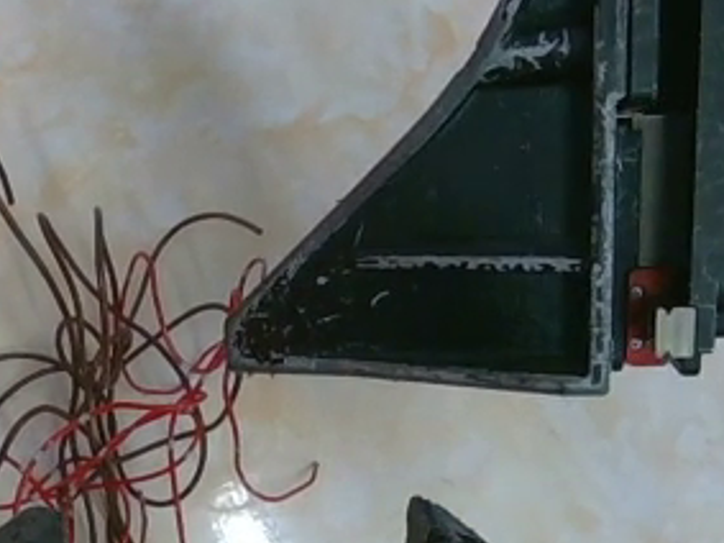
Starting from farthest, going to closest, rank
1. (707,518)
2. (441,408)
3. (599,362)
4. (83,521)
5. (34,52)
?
1. (707,518)
2. (441,408)
3. (34,52)
4. (83,521)
5. (599,362)

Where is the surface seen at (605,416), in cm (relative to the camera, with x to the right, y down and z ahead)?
(8.9, 5.4, 38.0)

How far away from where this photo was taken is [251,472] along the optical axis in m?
0.31

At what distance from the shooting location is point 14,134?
12.04 inches

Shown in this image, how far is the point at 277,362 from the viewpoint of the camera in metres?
0.21

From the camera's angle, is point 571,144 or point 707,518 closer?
point 571,144

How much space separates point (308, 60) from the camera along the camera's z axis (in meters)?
0.36

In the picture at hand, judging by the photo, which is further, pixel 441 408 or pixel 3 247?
pixel 441 408

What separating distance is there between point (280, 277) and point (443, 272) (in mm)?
34

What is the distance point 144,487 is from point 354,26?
0.18 m

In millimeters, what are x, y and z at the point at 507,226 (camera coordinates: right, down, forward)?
(27, -8, 199)

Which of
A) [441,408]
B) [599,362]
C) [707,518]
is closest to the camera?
[599,362]

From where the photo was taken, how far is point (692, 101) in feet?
0.62

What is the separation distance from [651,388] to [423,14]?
16.5cm

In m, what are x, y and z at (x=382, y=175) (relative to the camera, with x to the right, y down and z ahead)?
(0.003, -0.019, 0.205)

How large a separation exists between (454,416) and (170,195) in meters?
0.12

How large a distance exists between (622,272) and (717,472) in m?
0.23

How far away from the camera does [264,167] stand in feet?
1.13

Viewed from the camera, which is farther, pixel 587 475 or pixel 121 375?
pixel 587 475

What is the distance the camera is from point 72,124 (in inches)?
12.45

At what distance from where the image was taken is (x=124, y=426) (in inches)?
11.55

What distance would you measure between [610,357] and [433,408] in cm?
16.1

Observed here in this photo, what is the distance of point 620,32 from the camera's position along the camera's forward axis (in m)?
0.18
